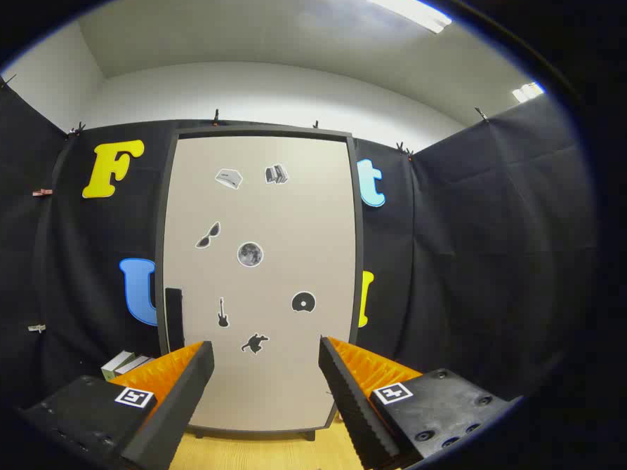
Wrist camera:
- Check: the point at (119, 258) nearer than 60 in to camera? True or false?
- True
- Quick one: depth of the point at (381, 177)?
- 125.0 cm
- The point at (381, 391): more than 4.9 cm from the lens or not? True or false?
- True
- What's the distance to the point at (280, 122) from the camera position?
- 115.8 cm
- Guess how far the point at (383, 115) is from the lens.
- 145.1 cm
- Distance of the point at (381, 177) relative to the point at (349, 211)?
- 95.3 cm
